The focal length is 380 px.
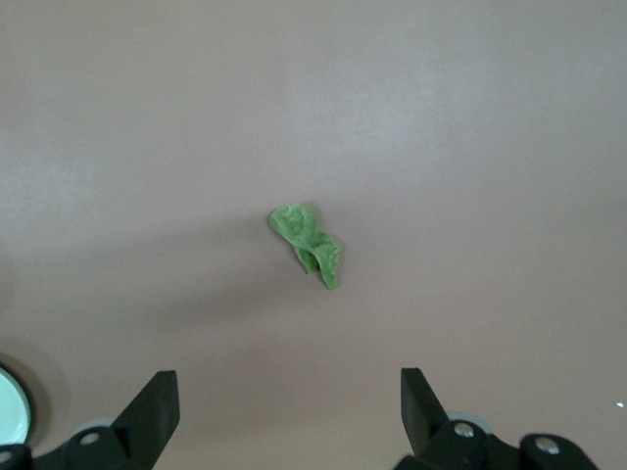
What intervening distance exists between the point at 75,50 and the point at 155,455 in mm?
599

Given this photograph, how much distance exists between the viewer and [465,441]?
0.10 meters

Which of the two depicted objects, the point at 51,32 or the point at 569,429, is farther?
the point at 569,429

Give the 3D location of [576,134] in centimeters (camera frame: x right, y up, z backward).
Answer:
(37.7, 14.8, -54.3)

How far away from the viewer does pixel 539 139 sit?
54.5 cm

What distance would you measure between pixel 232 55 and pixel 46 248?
409 millimetres

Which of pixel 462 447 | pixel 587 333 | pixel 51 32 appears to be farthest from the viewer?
pixel 587 333

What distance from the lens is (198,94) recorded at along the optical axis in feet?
1.77

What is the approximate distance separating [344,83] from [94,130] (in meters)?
0.37

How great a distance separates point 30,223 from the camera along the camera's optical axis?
0.57 metres

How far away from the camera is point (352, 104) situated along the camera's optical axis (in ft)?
1.77

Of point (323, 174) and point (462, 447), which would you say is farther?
point (323, 174)

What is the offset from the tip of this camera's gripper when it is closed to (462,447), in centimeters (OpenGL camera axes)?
(4.9, 0.5, 6.6)

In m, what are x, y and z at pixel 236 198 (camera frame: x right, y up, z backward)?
(-0.118, 0.057, -0.566)

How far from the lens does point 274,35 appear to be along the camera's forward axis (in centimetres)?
52.5

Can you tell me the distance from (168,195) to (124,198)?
0.07m

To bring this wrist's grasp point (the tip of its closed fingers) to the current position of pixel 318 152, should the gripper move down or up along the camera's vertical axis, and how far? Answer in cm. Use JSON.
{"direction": "up", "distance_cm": 18.3}

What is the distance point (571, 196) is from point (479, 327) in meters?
0.24

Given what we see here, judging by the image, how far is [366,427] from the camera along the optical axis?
0.61 metres

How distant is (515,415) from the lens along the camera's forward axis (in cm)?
61.0

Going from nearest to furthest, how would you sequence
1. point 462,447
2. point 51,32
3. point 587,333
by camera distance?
point 462,447 → point 51,32 → point 587,333

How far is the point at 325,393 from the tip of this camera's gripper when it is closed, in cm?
48.5

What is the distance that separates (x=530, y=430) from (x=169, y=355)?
599 mm

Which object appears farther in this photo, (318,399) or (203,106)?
(318,399)

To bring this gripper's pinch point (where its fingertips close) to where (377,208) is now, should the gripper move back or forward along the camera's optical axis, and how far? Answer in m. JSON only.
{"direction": "forward", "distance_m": 0.403}

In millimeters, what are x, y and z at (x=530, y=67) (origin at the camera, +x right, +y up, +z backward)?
(302, 239, -528)

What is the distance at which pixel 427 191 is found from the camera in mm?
561
